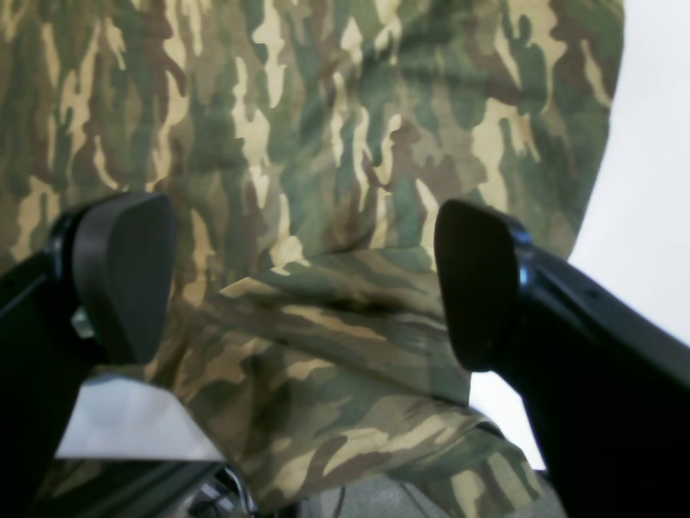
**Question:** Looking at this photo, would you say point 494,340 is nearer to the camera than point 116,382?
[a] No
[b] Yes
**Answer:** b

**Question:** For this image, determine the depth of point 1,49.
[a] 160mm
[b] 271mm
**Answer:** b

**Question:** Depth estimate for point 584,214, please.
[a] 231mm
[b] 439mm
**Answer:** a

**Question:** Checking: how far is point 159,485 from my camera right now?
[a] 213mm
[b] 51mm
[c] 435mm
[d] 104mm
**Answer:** a

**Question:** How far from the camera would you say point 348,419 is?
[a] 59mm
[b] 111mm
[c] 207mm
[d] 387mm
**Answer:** c

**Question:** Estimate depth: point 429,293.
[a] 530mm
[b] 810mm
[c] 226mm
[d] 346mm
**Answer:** c

